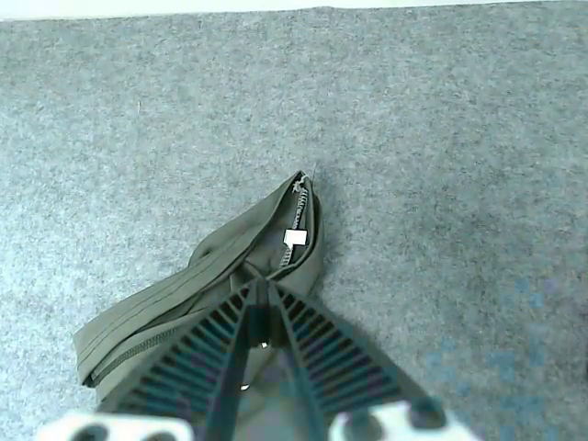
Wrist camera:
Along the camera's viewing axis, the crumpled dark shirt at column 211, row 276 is 12 in out.
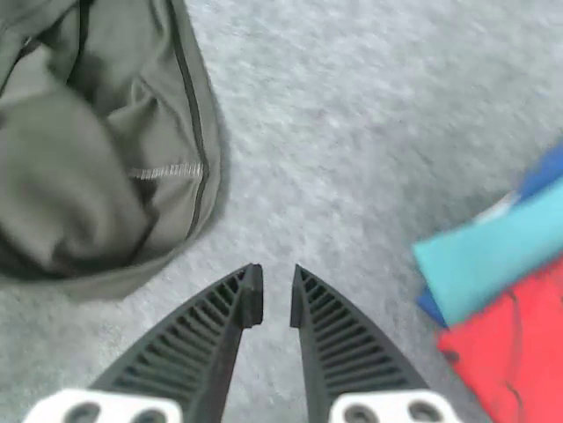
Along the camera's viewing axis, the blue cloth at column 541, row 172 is 11 in out.
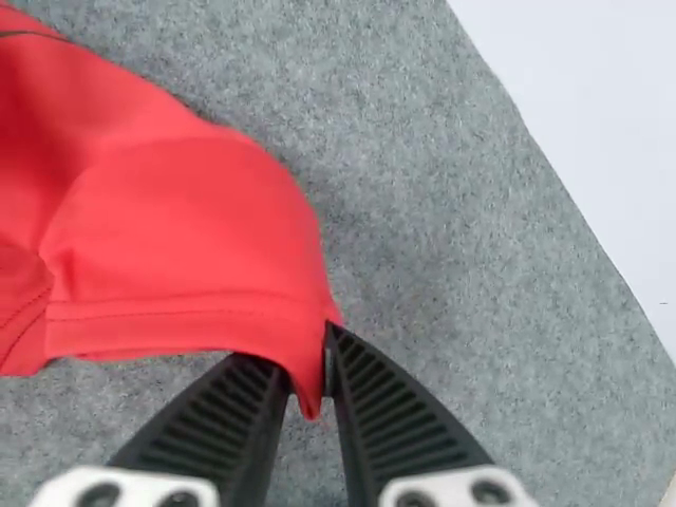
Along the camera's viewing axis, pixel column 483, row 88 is 13 in out.
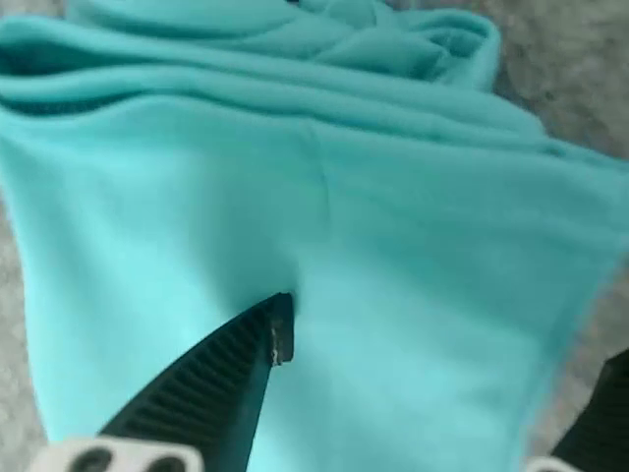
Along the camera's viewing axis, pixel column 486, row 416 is 5 in out.
